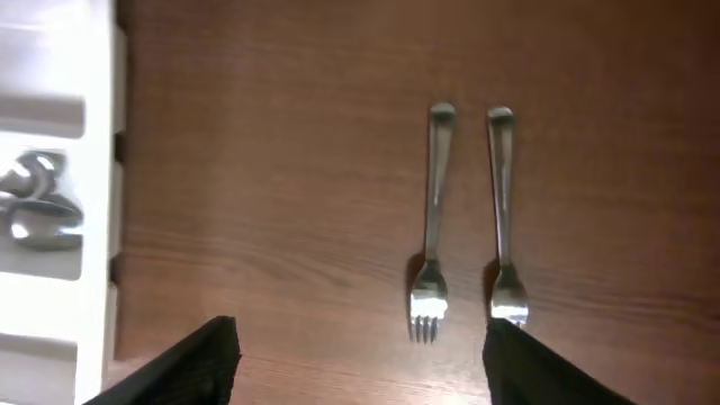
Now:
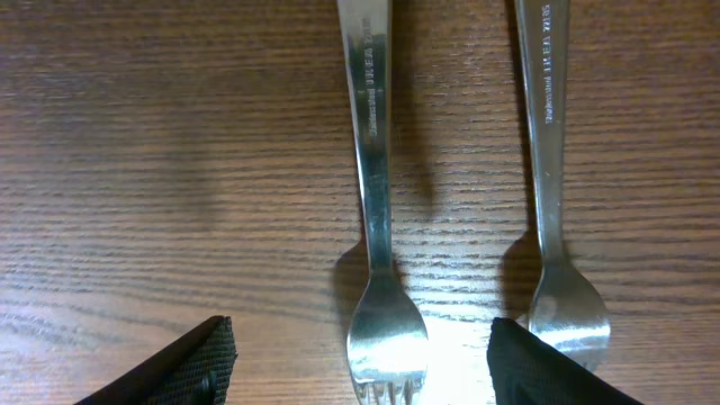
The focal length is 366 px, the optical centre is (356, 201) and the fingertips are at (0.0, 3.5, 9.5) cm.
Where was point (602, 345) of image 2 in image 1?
[524, 318]
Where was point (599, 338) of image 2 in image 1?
[524, 315]
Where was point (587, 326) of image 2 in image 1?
[519, 307]
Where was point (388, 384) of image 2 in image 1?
[425, 316]
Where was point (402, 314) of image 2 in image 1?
[439, 287]
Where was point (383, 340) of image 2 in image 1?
[427, 298]
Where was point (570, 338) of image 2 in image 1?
[512, 313]
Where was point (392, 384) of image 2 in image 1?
[428, 317]
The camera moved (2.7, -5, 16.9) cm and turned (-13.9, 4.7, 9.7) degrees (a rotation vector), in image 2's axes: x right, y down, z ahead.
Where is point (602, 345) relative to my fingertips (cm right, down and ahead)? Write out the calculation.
Same point in image 1: (524, 318)
Lens distortion: small
With the camera's turn undone = (524, 318) rotated by (13.9, -4.7, -9.7) degrees = (492, 199)
Parallax in y = 199 - 345 = -146 px
Pixels from centre = 199 - 201 = -2 px
Depth = (focal length · move down - pixels from centre · move ahead) / parallax = (366 · (-5) - (-2) · 16.9) / (-146) = (-1830 - (-33.8)) / (-146) = -1796.2 / (-146) = 12.3 cm
Right of the camera = (x - centre x) · depth / focal length = (602 - 356) · 12.3 / 366 = 8.3 cm
Down from the camera = (y - centre y) · depth / focal length = (345 - 201) · 12.3 / 366 = 4.8 cm
Offset = (right, down, depth) - fingertips = (8.3, 4.8, 12.3) - (0.0, 3.5, 9.5) = (8.3, 1.3, 2.8) cm
Between the fingers? no
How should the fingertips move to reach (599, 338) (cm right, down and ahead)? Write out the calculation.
Same point in image 1: (524, 315)
Lens distortion: small
With the camera's turn undone = (524, 315) rotated by (13.9, -4.7, -9.7) degrees = (492, 196)
Parallax in y = 196 - 338 = -142 px
Pixels from centre = 196 - 201 = -5 px
Depth = (focal length · move down - pixels from centre · move ahead) / parallax = (366 · (-5) - (-5) · 16.9) / (-142) = (-1830 - (-84.5)) / (-142) = -1745.5 / (-142) = 12.3 cm
Right of the camera = (x - centre x) · depth / focal length = (599 - 356) · 12.3 / 366 = 8.2 cm
Down from the camera = (y - centre y) · depth / focal length = (338 - 201) · 12.3 / 366 = 4.6 cm
Offset = (right, down, depth) - fingertips = (8.2, 4.6, 12.3) - (0.0, 3.5, 9.5) = (8.2, 1.1, 2.8) cm
Between the fingers? no
